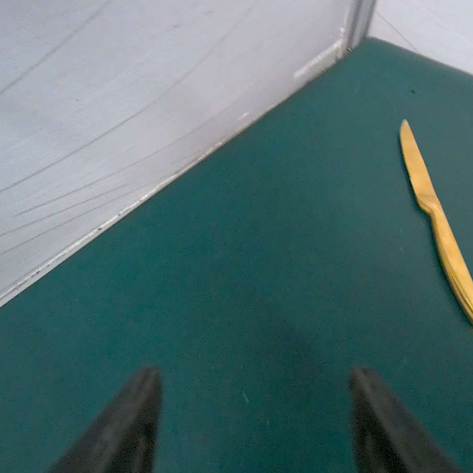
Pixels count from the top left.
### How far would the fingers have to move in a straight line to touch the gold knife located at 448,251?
21.9 centimeters

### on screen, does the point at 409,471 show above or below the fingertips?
below

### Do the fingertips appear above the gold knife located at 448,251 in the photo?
no

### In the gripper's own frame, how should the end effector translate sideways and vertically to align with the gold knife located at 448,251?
right: 15.2 centimeters, then down: 5.4 centimeters

